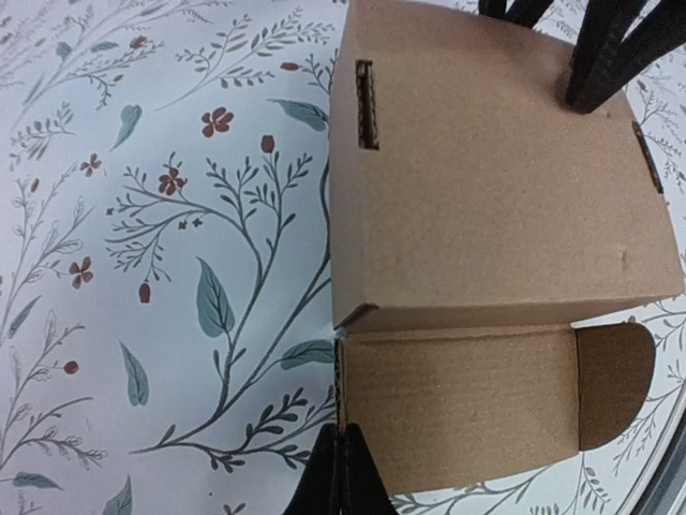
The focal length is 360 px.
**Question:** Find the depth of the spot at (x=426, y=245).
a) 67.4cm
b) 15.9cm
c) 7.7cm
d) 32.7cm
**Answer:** c

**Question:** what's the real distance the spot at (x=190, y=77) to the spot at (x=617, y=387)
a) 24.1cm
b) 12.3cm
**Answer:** a

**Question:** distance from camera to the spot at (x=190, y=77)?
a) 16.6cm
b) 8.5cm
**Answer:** a

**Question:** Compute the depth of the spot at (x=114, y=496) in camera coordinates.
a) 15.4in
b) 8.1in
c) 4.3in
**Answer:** c

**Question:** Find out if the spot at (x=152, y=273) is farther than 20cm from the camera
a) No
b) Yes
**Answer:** a

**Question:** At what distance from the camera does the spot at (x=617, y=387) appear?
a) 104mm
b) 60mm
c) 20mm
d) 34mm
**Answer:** a

